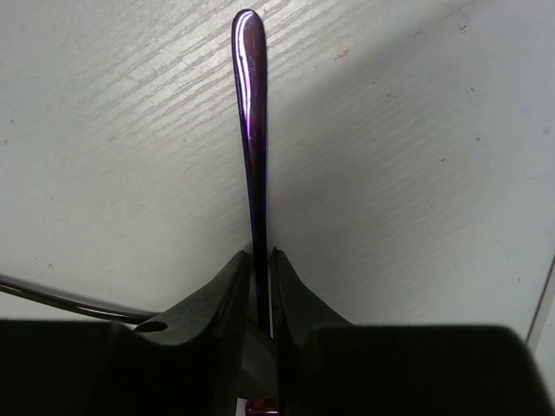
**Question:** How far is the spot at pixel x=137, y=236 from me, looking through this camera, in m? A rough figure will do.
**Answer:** I'd say 0.15 m.

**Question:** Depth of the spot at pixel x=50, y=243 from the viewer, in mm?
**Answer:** The camera is 149 mm from the spot at pixel x=50, y=243.

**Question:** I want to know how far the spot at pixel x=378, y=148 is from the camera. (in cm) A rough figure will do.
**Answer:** 14 cm or so.

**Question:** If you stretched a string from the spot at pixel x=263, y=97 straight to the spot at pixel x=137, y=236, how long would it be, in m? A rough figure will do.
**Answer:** I get 0.07 m.

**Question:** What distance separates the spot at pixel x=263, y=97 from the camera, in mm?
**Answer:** 130 mm.

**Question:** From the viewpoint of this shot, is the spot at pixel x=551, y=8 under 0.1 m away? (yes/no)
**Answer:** No

